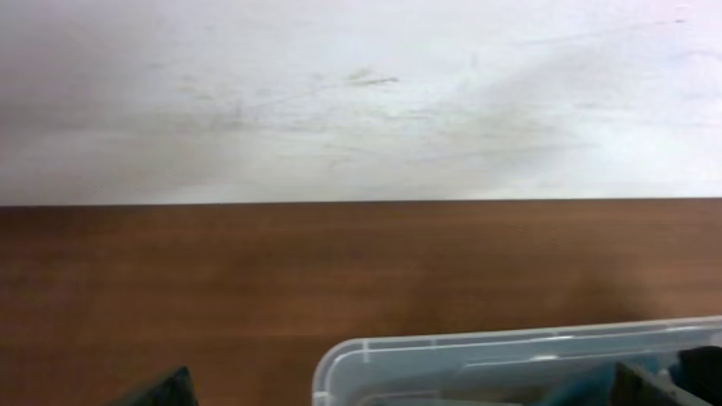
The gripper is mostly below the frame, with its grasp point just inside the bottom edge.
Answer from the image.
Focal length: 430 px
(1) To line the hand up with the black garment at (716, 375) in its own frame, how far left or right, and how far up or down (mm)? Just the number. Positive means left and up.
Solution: (-213, -139)
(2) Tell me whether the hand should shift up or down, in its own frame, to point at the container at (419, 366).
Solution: down
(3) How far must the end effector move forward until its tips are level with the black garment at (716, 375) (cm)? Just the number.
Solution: 14.6
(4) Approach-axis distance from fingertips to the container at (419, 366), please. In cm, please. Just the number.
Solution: 14.8
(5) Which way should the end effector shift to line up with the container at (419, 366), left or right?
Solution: right
